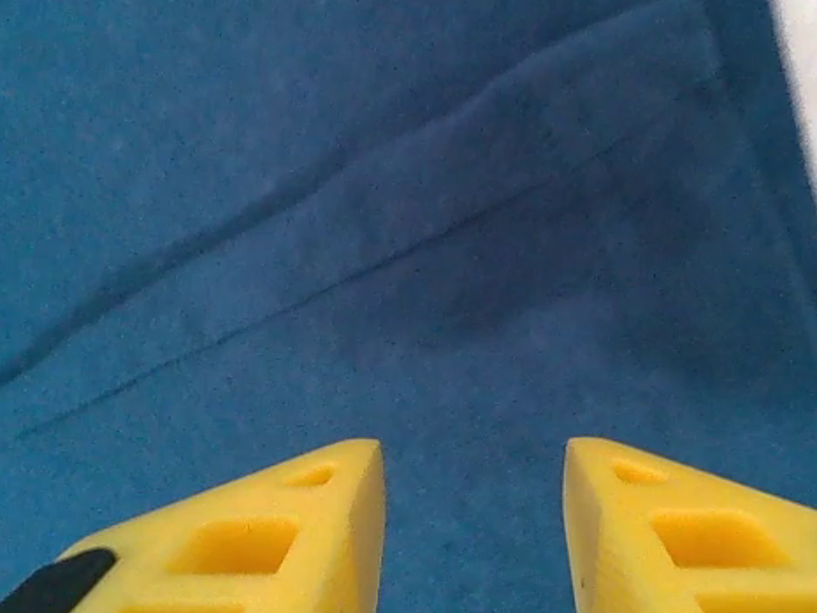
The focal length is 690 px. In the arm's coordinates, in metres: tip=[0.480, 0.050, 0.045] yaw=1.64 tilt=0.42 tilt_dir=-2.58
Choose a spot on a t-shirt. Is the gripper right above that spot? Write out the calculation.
T-shirt: at (348, 55)
Spot straight below the gripper: (504, 402)
Offset right in the image ~ -0.027 m
Offset up in the image ~ 0.061 m
Image right, in the arm's axes = (cos(yaw), sin(yaw)) = (cos(1.64), sin(1.64)) = (-0.069, 0.998)
Image up, in the arm's axes = (-sin(yaw), cos(yaw)) = (-0.998, -0.069)
Move = offset right * image right + offset up * image up = -0.027 * (-0.069, 0.998) + 0.061 * (-0.998, -0.069) = (-0.059, -0.031) m
Target = tip + move = (0.480, 0.050) + (-0.059, -0.031) = (0.421, 0.019) m
Length of the move = sqrt((-0.059)**2 + (-0.031)**2) = 0.067 m
Lined up (within 0.02 m)? 0.067 >= 0.02, so no
